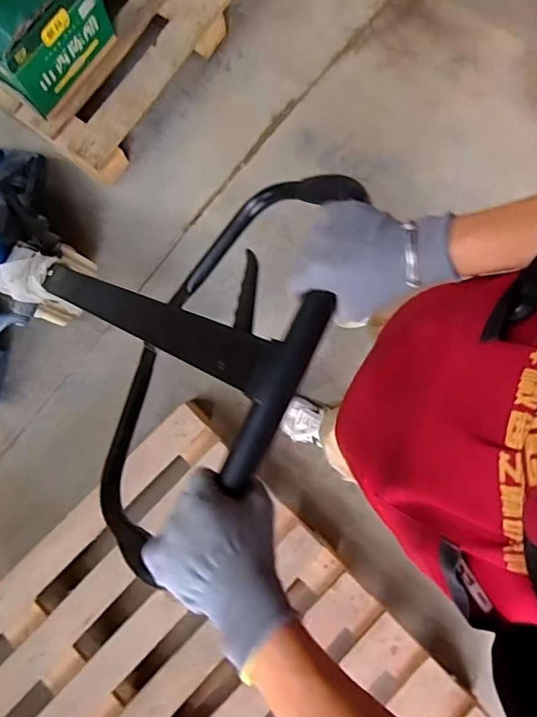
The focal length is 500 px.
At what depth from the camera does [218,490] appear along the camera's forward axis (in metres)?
0.397

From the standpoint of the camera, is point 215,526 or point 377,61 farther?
point 377,61

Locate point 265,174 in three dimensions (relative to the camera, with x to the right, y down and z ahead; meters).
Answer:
(-0.010, -0.529, 1.388)

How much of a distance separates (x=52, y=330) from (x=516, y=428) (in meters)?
1.238

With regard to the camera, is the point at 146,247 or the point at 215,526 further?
the point at 146,247

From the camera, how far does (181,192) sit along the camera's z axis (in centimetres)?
142.0

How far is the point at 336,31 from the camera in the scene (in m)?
1.468

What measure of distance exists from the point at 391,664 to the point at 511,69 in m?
1.613

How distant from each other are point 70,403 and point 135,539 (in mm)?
935

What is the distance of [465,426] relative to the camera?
435 millimetres

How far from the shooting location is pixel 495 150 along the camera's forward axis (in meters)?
1.376

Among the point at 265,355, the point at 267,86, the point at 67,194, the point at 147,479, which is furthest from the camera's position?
the point at 267,86

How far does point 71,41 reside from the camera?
1133 mm

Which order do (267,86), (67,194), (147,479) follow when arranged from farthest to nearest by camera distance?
1. (267,86)
2. (67,194)
3. (147,479)

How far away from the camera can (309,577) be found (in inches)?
47.15

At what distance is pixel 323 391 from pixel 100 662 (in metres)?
0.806

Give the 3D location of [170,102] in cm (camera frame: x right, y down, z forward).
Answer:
(-28.3, -73.8, 137.1)

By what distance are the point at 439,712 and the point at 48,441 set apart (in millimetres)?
1103

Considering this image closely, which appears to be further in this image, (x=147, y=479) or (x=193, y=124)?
(x=193, y=124)

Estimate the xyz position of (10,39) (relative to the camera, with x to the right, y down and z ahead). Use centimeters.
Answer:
(-54.8, -67.7, 99.8)

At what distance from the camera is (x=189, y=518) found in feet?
1.256

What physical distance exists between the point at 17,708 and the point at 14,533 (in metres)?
0.383

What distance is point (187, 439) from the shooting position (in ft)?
3.906
